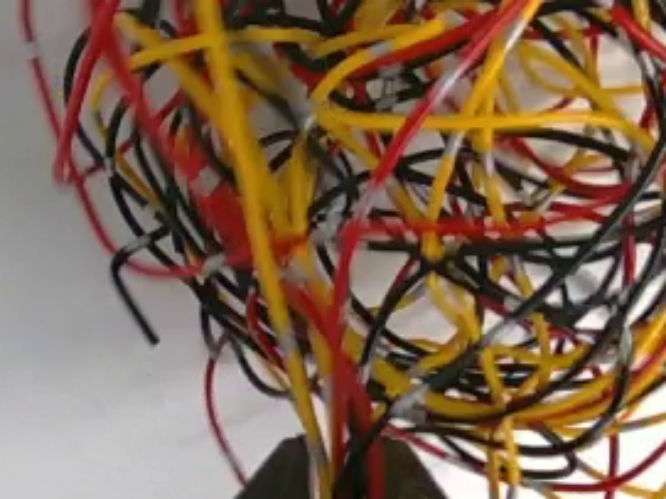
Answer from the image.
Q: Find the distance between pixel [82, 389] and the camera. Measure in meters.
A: The camera is 0.179 meters from pixel [82, 389].
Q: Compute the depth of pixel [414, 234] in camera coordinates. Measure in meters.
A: Somewhere near 0.142 meters.
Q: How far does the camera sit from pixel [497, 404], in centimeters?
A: Around 14.9 centimeters.
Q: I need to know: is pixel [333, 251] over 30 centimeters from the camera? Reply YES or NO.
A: NO
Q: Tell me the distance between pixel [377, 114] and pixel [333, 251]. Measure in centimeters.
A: My estimate is 2.6 centimeters.
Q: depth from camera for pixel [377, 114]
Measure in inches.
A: Maybe 5.3 inches.
